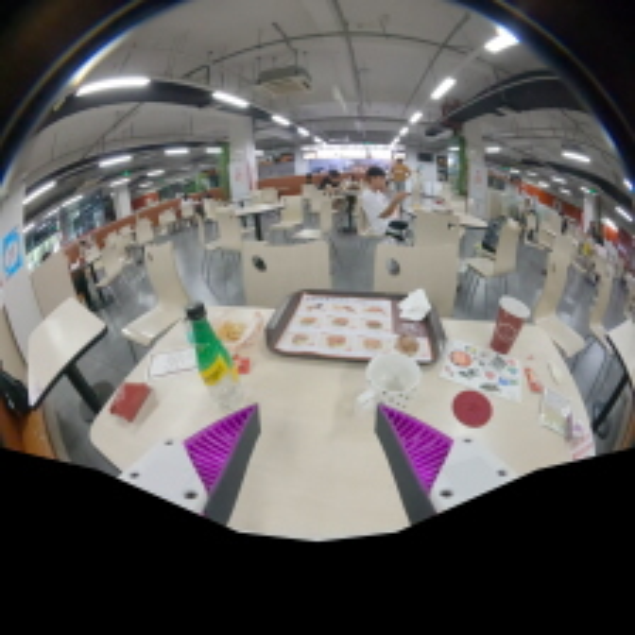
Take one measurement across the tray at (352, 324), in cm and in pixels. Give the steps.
Physical size ≈ 44.0 cm
Edge pixels: (270, 322), (443, 330)
Apparent size = √((443 - 270)² + (330 - 322)²) = 173 px
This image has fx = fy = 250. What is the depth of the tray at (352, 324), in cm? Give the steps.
Distance from the camera = focal length × physical size / apparent size = 250 × 44.0 / 173 = 63.6 cm
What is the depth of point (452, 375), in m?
0.471
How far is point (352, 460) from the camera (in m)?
0.340
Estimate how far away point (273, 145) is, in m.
6.295
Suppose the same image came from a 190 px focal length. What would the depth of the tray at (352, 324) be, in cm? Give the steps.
Distance from the camera = focal length × physical size / apparent size = 190 × 44.0 / 173 = 48.3 cm
